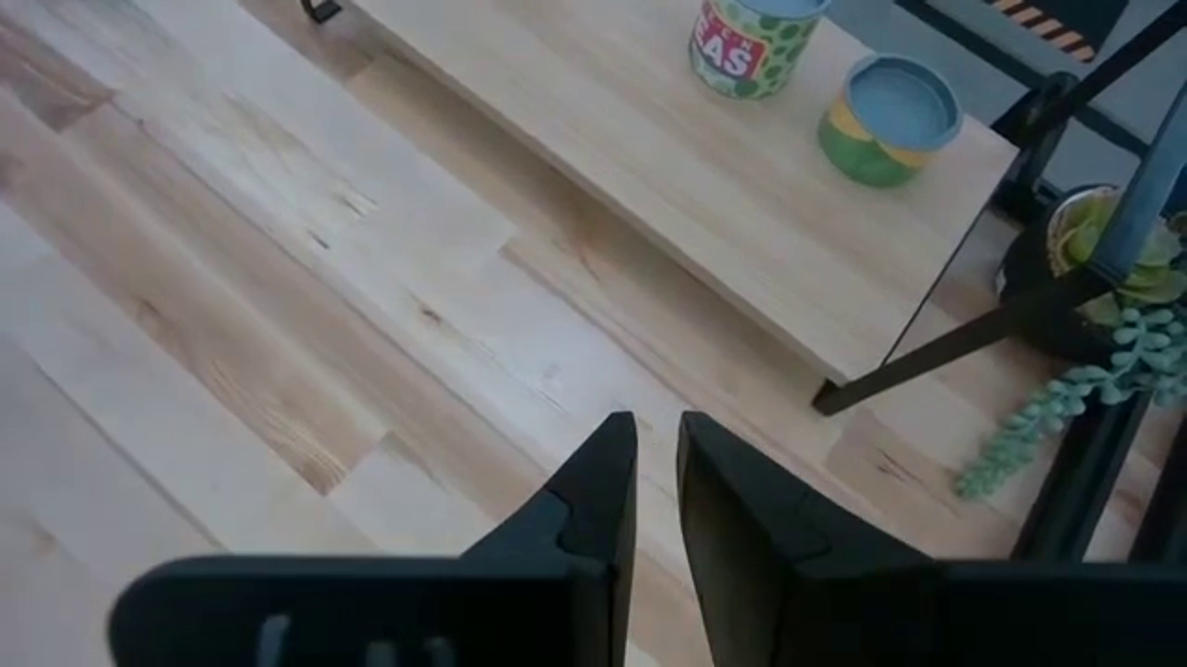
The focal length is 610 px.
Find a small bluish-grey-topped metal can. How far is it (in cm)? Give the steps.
Position in the image: (752, 34)
Endpoints: (690, 50), (804, 50)
Apparent span = 804 - 690 = 114 px
Physical span ≈ 6.4 cm
Depth = focal length × physical span / apparent span = 610 × 6.4 / 114 = 34.2 cm
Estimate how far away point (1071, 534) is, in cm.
34.0
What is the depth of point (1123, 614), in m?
0.035
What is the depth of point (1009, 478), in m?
0.361
